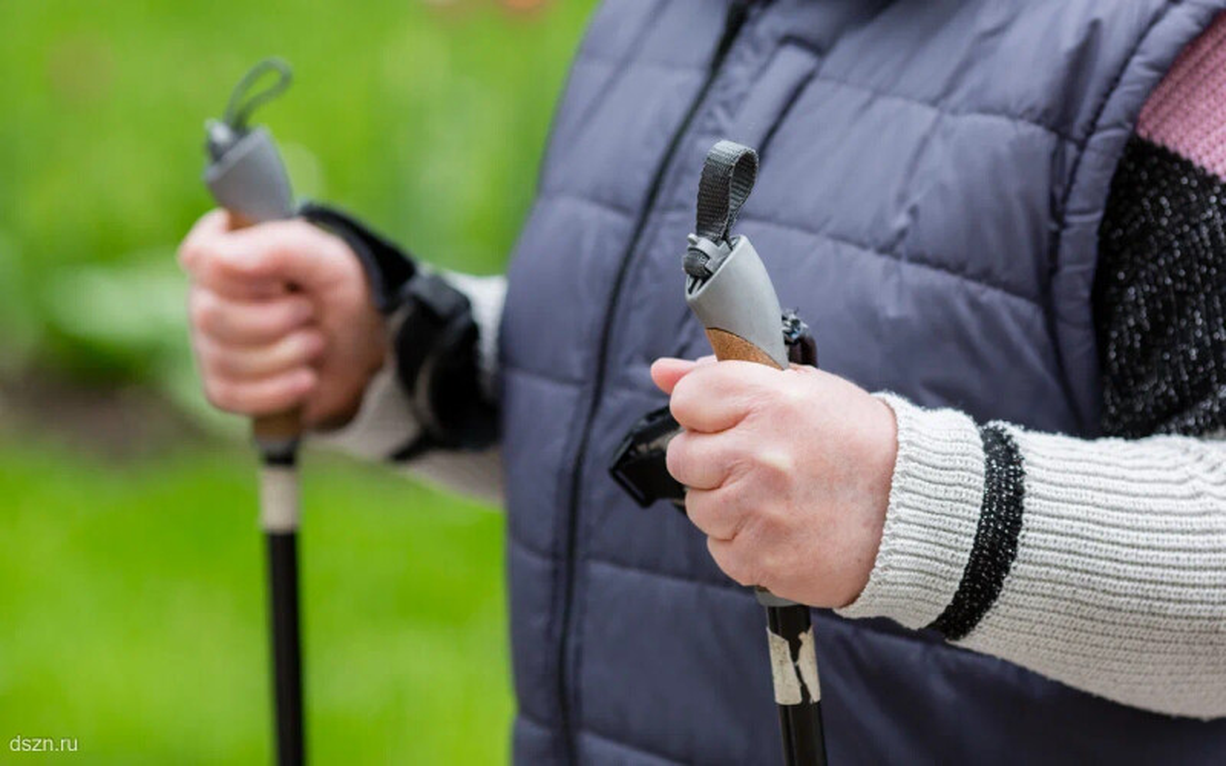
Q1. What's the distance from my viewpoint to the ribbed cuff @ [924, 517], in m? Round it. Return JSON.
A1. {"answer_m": 0.9}

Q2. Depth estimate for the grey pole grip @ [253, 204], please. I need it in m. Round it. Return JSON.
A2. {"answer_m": 1.2}

